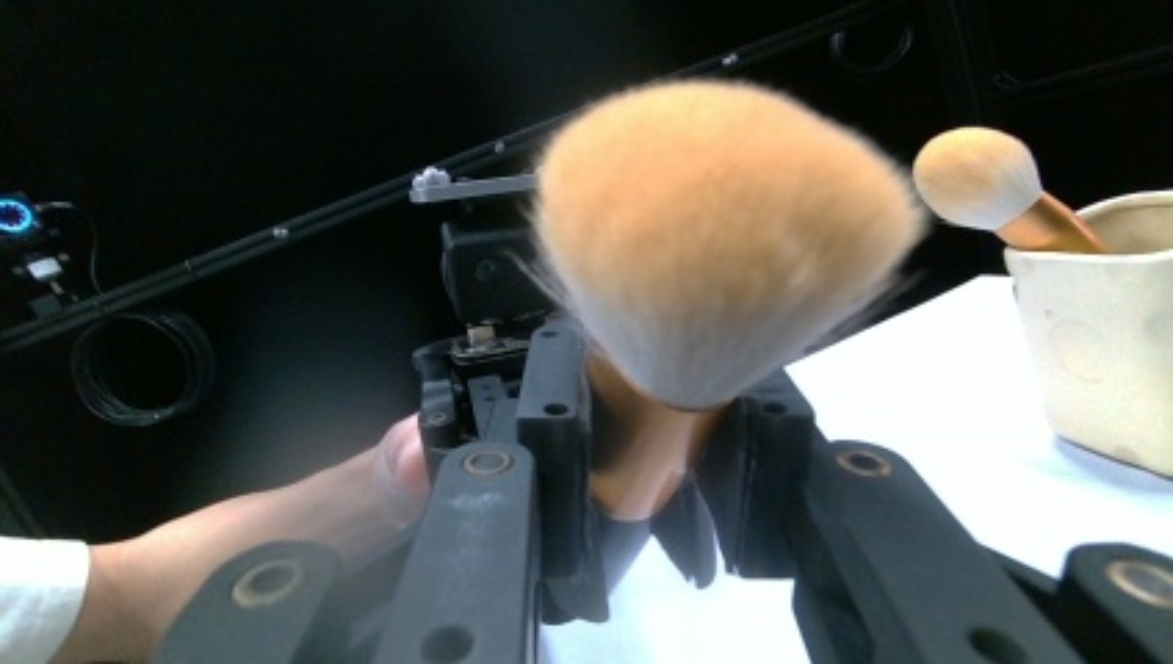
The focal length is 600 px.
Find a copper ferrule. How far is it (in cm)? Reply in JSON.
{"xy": [648, 435], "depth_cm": 8.7}
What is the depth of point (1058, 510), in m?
0.273
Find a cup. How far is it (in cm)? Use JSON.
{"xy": [1094, 297], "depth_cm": 25.6}
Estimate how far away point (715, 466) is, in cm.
8.8
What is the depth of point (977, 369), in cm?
41.4
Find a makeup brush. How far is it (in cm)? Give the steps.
Position in the image: (975, 172)
Opposite edges: (999, 232), (1030, 153)
Apparent span = √((1030 − 999)² + (232 − 153)²) = 85 px
True span ≈ 3.8 cm
Distance from the camera = focal length × true span / apparent span = 600 × 3.8 / 85 = 26.8 cm
